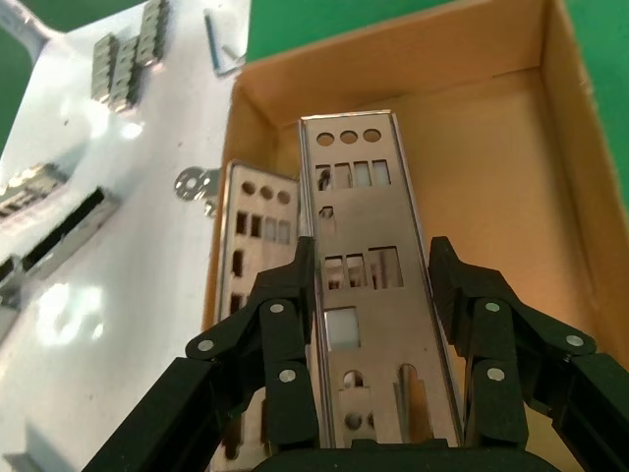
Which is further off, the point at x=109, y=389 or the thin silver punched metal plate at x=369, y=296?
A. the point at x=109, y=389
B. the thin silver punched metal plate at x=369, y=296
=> A
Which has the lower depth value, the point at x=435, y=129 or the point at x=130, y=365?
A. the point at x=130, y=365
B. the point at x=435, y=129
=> B
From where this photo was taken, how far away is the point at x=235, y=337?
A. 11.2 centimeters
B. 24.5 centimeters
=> A
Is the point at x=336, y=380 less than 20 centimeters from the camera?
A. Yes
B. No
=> A
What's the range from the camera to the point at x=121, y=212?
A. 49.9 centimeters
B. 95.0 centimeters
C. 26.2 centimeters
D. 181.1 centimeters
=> A
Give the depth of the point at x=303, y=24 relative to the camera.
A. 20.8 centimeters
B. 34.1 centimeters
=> B
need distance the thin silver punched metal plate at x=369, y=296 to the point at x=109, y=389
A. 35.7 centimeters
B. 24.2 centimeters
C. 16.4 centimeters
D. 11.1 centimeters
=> A
